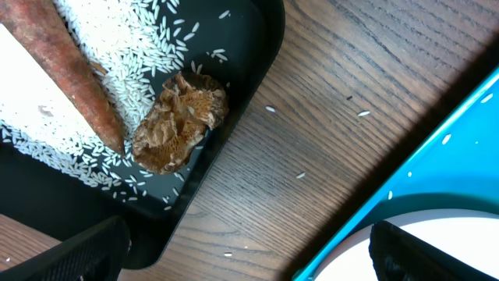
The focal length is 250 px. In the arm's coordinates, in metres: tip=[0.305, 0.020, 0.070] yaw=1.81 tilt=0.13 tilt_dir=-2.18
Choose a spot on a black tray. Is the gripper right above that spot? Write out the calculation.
Black tray: at (47, 200)
Where the gripper would land: (259, 151)
Gap right in the picture ~ -0.144 m
Gap up in the picture ~ -0.035 m
Picture right, in the arm's axes = (cos(yaw), sin(yaw)) = (cos(1.81), sin(1.81)) = (-0.237, 0.972)
Picture up, in the arm's axes = (-sin(yaw), cos(yaw)) = (-0.972, -0.237)
Move = gap right * picture right + gap up * picture up = -0.144 * (-0.237, 0.972) + (-0.035) * (-0.972, -0.237) = (0.068, -0.132) m
Target = tip + move = (0.305, 0.020) + (0.068, -0.132) = (0.373, -0.112) m
Length of the move = sqrt(0.068**2 + (-0.132)**2) = 0.148 m
Lined up (within 0.02 m)? 0.148 >= 0.02, so no
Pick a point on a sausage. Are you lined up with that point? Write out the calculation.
Sausage: at (30, 19)
Where the gripper would land: (259, 151)
Gap right in the picture ~ -0.116 m
Gap up in the picture ~ 0.077 m
Picture right, in the arm's axes = (cos(yaw), sin(yaw)) = (cos(1.81), sin(1.81)) = (-0.237, 0.972)
Picture up, in the arm's axes = (-sin(yaw), cos(yaw)) = (-0.972, -0.237)
Move = gap right * picture right + gap up * picture up = -0.116 * (-0.237, 0.972) + 0.077 * (-0.972, -0.237) = (-0.047, -0.131) m
Target = tip + move = (0.305, 0.020) + (-0.047, -0.131) = (0.258, -0.111) m
Length of the move = sqrt((-0.047)**2 + (-0.131)**2) = 0.139 m
Lined up (within 0.02 m)? 0.139 >= 0.02, so no
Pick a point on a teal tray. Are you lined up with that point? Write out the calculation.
Teal tray: at (446, 178)
Where the gripper would land: (259, 151)
Gap right in the picture ~ 0.119 m
Gap up in the picture ~ -0.011 m
Picture right, in the arm's axes = (cos(yaw), sin(yaw)) = (cos(1.81), sin(1.81)) = (-0.237, 0.972)
Picture up, in the arm's axes = (-sin(yaw), cos(yaw)) = (-0.972, -0.237)
Move = gap right * picture right + gap up * picture up = 0.119 * (-0.237, 0.972) + (-0.011) * (-0.972, -0.237) = (-0.018, 0.118) m
Target = tip + move = (0.305, 0.020) + (-0.018, 0.118) = (0.287, 0.138) m
Length of the move = sqrt((-0.018)**2 + 0.118**2) = 0.119 m
Lined up (within 0.02 m)? 0.119 >= 0.02, so no
